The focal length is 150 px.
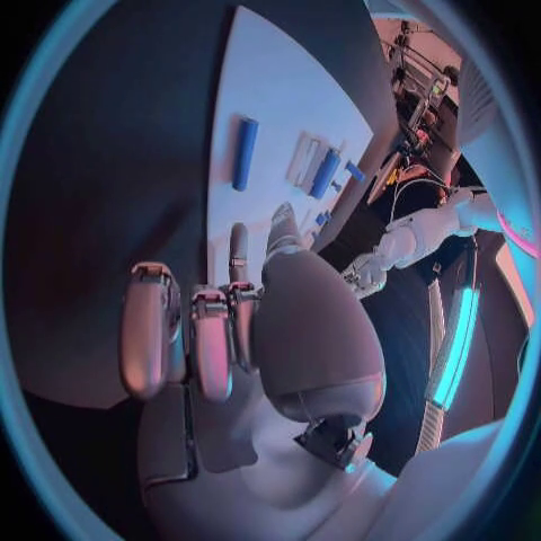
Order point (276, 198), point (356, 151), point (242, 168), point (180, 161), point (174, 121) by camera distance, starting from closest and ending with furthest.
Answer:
point (174, 121) → point (180, 161) → point (242, 168) → point (276, 198) → point (356, 151)

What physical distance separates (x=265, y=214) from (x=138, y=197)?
0.508ft

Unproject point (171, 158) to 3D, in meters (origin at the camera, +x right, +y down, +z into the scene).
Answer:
(-0.066, -0.062, 0.082)

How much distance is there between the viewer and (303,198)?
0.819 feet

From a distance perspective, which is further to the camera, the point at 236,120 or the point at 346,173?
the point at 346,173

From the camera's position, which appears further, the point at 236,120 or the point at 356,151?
the point at 356,151

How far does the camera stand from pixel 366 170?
1.352 ft

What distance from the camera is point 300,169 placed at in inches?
6.85

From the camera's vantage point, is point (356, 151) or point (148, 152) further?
point (356, 151)

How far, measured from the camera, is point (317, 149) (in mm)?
160

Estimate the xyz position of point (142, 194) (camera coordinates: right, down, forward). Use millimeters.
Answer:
(-88, -43, 81)

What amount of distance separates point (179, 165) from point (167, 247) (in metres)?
0.07

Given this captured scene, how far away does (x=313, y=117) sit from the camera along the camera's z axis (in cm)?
13.7

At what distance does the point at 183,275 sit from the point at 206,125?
0.440 feet

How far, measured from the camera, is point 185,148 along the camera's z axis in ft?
0.28

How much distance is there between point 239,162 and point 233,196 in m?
0.04

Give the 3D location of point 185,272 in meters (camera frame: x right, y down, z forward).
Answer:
(-0.098, 0.002, 0.168)

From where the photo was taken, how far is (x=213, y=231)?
6.23 inches

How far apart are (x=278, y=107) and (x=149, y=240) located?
0.487ft

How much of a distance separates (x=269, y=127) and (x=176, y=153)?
0.09 meters

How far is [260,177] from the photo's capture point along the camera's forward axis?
0.15 m

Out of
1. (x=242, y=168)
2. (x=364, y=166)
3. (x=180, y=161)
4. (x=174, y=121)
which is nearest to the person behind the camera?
(x=174, y=121)

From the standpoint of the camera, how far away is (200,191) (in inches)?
4.63
